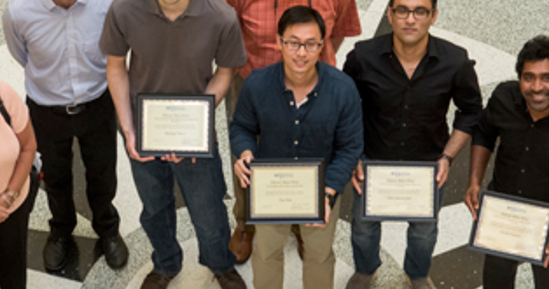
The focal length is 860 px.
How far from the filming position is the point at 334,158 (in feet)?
13.0

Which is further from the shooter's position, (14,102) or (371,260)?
(371,260)

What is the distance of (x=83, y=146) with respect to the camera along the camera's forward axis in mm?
4572

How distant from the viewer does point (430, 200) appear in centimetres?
403

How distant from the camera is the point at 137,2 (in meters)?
3.85

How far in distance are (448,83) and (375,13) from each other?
2459 millimetres

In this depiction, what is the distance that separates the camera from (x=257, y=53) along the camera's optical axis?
14.4ft

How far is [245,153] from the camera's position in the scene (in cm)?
387

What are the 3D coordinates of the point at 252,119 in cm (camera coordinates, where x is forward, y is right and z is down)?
(393, -10, -11)

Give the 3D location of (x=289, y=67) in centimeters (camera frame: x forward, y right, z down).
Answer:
(372, 6, -33)

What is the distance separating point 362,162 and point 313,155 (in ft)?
0.80

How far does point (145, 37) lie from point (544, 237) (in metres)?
1.97

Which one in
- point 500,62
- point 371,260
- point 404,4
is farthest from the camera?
point 500,62

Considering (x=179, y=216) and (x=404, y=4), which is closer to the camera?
(x=404, y=4)

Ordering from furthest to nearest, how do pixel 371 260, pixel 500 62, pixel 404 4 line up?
pixel 500 62
pixel 371 260
pixel 404 4

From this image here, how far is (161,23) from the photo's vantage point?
151 inches

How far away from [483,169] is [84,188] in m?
2.55

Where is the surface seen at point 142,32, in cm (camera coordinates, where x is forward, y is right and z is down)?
(387, -60, -51)

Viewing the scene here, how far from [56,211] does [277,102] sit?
1661 millimetres

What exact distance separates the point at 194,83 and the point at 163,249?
108 cm

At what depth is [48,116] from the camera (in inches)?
171

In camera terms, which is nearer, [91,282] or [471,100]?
[471,100]

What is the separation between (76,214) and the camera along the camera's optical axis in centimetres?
498
